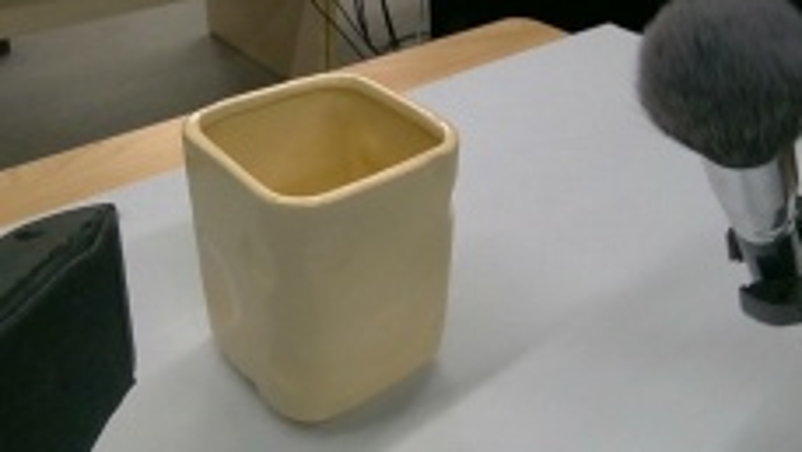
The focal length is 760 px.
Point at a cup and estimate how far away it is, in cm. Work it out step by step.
Position in the image: (320, 159)
Edges: (310, 79), (357, 405)
Size in the image = √((357 - 310)² + (405 - 79)²) = 329 px
Real size ≈ 13.3 cm
Depth = focal length · real size / size in the image = 760 · 13.3 / 329 = 30.7 cm
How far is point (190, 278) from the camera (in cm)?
37.5
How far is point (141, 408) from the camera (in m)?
0.305
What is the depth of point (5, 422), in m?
0.067
